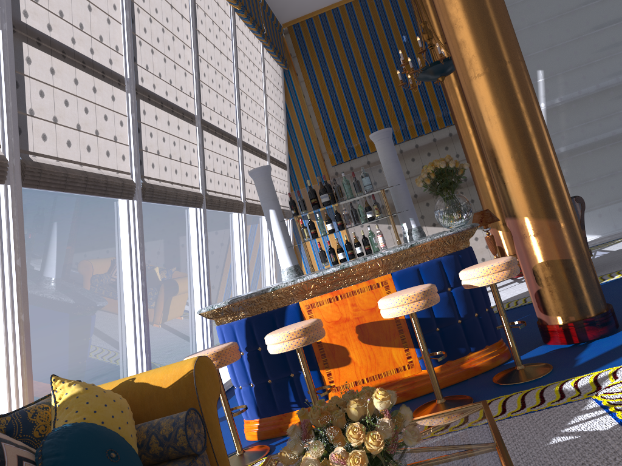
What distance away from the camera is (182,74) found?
19.6ft

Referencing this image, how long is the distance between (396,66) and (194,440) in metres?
9.00

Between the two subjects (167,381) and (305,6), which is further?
(305,6)

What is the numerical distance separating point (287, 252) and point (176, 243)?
22896 millimetres

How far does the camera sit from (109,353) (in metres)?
23.6

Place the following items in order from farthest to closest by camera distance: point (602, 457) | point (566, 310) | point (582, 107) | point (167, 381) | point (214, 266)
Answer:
point (214, 266), point (582, 107), point (566, 310), point (167, 381), point (602, 457)

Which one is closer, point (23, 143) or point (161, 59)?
point (23, 143)

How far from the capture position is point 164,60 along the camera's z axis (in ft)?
18.2

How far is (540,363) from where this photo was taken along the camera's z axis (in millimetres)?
3703

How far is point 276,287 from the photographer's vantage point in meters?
3.86

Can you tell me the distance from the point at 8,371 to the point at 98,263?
22.4 m

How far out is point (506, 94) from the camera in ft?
13.0

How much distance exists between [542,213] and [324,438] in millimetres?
2863

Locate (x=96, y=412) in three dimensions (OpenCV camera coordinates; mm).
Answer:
(-985, 759, 2347)

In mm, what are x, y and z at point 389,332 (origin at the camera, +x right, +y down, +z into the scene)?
(480, 680, 3889)

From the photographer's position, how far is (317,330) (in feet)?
11.2

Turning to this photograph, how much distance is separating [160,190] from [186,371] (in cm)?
281

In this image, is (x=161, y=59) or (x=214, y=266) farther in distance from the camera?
(x=214, y=266)

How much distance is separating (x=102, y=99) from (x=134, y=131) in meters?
0.48

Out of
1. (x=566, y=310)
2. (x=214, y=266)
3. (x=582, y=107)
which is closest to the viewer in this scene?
(x=566, y=310)

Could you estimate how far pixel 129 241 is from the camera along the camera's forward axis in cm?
478

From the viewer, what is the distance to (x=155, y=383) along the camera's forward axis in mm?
2772

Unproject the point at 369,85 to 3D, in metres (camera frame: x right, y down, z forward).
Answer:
(0.89, -2.94, 10.31)
